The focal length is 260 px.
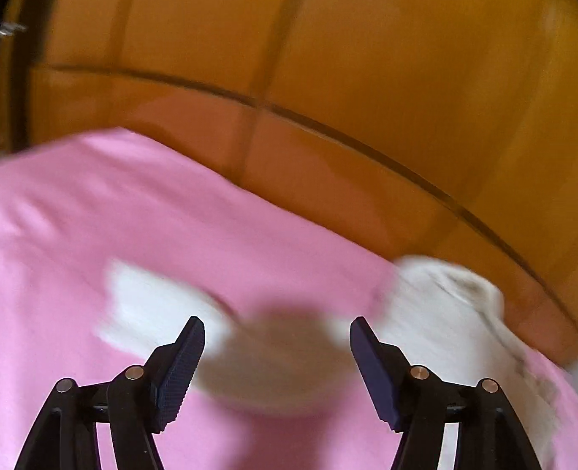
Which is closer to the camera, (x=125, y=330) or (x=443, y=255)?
(x=125, y=330)

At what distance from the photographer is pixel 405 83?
1.132 feet

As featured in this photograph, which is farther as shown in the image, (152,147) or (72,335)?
(152,147)

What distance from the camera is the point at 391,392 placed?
7.0cm

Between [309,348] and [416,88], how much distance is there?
41.7 cm

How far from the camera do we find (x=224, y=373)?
0.192 meters

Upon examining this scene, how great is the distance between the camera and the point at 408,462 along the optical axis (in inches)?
1.52

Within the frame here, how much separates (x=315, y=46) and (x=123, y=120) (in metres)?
0.485

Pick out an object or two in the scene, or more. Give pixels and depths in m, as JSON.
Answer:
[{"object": "wooden panelled wardrobe", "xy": [321, 80], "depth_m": 0.385}, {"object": "small white knitted garment", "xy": [439, 312], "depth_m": 0.395}, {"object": "pink sheet", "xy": [68, 236], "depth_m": 0.215}]

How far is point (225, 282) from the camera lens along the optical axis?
0.270 m

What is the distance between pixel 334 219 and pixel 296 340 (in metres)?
0.311

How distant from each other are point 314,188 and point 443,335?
1.164 ft

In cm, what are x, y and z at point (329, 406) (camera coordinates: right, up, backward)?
(4.0, -15.8, -20.2)

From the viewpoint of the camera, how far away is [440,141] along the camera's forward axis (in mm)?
378

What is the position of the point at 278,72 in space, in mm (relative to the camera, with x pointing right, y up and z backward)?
(-16, 287, -395)

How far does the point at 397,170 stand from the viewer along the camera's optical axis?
431 millimetres

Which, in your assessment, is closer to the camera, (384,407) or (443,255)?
(384,407)

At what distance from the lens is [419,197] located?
17.38 inches
